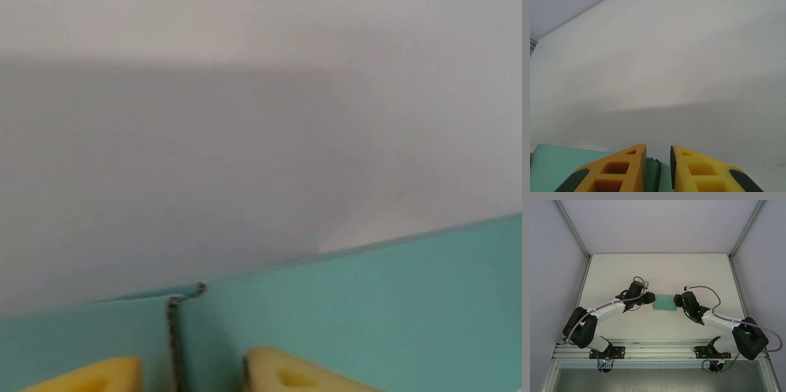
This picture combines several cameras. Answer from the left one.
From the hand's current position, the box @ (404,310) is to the right.
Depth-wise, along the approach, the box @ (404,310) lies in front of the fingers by 28 millimeters.
